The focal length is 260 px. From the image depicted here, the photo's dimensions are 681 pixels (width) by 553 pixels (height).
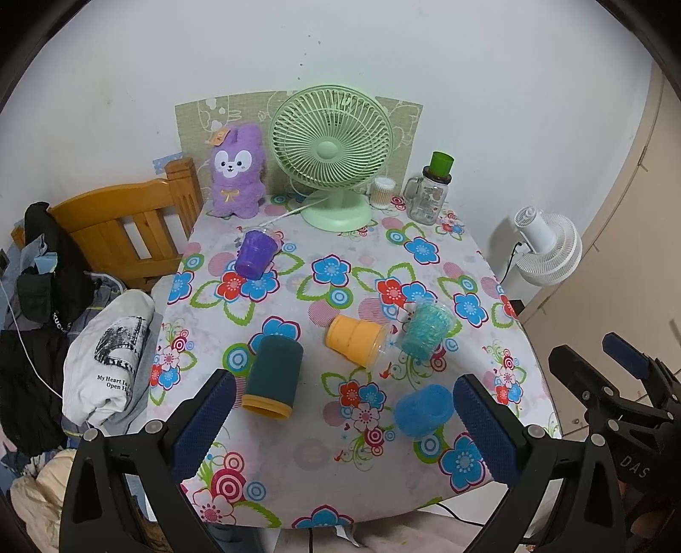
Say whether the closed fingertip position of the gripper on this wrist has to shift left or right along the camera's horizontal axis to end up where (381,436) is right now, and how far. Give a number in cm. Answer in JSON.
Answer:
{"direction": "right", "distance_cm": 5.5}

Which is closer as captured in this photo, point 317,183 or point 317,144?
point 317,144

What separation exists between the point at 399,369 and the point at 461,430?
0.472ft

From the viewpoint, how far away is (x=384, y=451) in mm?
313

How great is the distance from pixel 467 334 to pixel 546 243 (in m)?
0.558

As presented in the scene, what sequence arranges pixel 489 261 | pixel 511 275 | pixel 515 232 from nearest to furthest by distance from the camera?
pixel 515 232
pixel 489 261
pixel 511 275

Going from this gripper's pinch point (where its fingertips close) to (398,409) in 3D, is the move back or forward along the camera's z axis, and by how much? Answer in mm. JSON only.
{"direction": "forward", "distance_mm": 203}

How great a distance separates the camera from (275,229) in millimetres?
567

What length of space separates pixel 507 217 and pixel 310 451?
0.995 meters

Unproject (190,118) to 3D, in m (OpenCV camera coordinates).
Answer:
(-0.362, -0.421, 0.432)

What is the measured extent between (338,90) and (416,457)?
556 mm

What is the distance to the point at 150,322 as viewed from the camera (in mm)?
551

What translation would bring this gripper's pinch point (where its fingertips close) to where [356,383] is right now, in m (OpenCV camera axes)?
(0.021, 0.095, 0.243)

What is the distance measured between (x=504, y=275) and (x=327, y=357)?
0.819 metres

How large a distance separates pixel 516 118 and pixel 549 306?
1101 mm

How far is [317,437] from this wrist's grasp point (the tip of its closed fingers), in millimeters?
248

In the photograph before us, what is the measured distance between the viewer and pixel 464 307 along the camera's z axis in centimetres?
48.4

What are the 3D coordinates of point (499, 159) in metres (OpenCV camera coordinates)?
(0.489, -0.430, 0.628)

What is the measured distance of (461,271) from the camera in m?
0.547

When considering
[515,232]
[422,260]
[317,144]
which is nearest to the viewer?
[317,144]

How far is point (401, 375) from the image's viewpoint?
0.388 meters

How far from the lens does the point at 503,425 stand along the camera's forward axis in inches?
2.67

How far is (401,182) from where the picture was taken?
685 mm

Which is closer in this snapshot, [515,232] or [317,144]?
[317,144]

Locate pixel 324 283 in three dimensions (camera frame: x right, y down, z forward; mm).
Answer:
(-33, -25, 485)

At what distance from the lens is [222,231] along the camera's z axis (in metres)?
0.547

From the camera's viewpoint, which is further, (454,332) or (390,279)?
(390,279)
